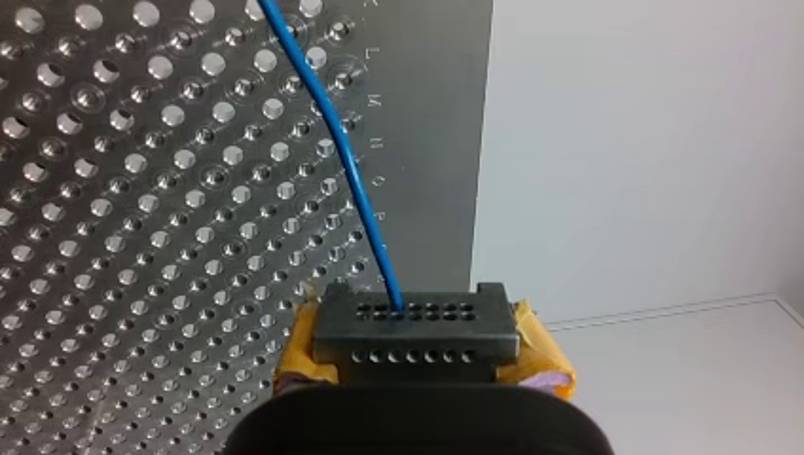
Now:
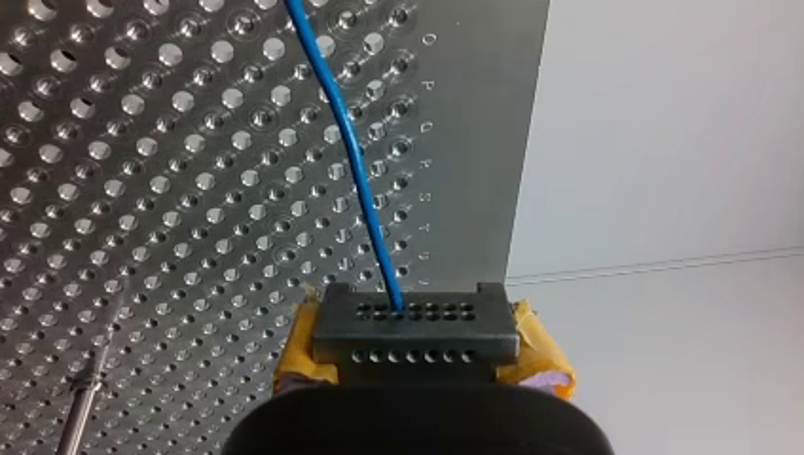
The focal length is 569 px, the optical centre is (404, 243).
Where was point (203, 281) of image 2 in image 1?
[201, 332]
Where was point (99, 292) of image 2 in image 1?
[96, 347]
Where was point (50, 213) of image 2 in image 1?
[50, 269]
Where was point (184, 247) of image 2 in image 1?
[182, 301]
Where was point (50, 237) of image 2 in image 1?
[49, 294]
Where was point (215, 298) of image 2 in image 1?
[211, 350]
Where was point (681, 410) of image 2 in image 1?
out of view
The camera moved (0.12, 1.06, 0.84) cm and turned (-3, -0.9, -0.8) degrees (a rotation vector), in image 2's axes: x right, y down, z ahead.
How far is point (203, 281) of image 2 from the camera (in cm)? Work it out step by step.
Same point in image 1: (201, 332)
Lens distortion: small
Without the rotation = (201, 332) rotated by (3, 0.9, 0.8) degrees = (211, 299)
Parallax in y = 299 - 281 = 18 px
Pixels from centre = 299 - 243 = 56 px
Depth = (focal length × move down - pixels from centre × move ahead) / parallax = (569 × 1.06 - 56 × 0.84) / 18 = (603.14 - 47.04) / 18 = 556.1 / 18 = 30.9 cm
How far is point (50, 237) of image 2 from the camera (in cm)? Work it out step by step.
Same point in image 1: (49, 294)
Lens distortion: small
Without the rotation = (49, 294) rotated by (3, 0.9, 0.8) degrees = (62, 259)
Parallax in y = 259 - 237 = 22 px
Pixels from centre = 259 - 243 = 16 px
Depth = (focal length × move down - pixels from centre × move ahead) / parallax = (569 × 1.06 - 16 × 0.84) / 22 = (603.14 - 13.44) / 22 = 589.7 / 22 = 26.8 cm
